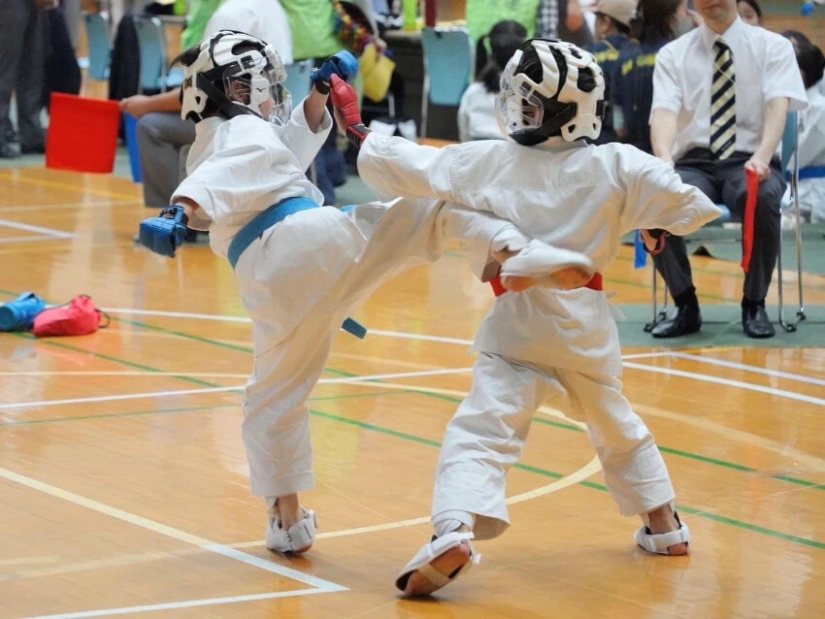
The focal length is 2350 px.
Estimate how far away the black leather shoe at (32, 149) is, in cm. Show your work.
Edge pixels: (20, 149), (45, 148)
Physical size parallel to the image plane ≈ 21.9 cm
Apparent size = √((45 - 20)² + (149 - 148)²) = 25 px
Distance from the camera = focal length × physical size / apparent size = 2350 × 21.9 / 25 = 2058.6 cm
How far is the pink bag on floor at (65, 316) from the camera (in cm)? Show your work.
Edge pixels: (34, 335), (98, 308)
Physical size parallel to the image plane ≈ 30.1 cm
Apparent size = √((98 - 34)² + (335 - 308)²) = 69 px
Distance from the camera = focal length × physical size / apparent size = 2350 × 30.1 / 69 = 1025.1 cm
